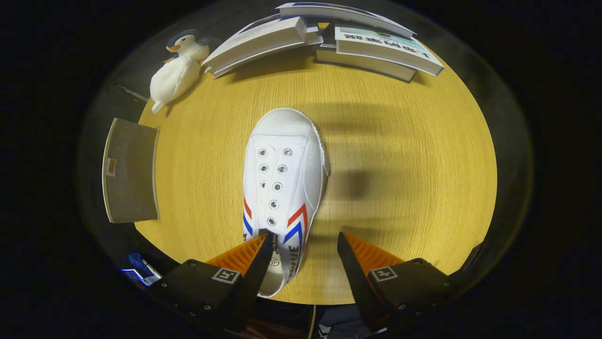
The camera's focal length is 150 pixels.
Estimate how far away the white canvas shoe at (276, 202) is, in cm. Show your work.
Actual size ≈ 7.7 cm
Endpoints: (243, 198), (318, 209)
Apparent size = √((318 − 243)² + (209 − 198)²) = 76 px
Depth = focal length × actual size ÷ apparent size = 150 × 7.7 ÷ 76 = 15.2 cm
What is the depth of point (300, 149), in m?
0.14
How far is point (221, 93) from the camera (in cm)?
22.5
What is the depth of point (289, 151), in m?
0.14
